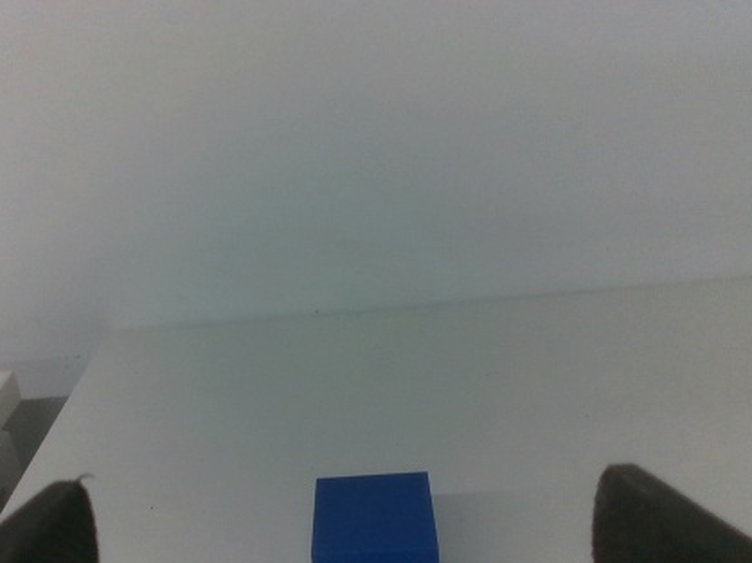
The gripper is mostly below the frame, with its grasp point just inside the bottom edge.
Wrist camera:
How far is the blue cube seen at column 375, row 553 from the end of the gripper fingers? I need it in cm. Leave out the unit.
19.8
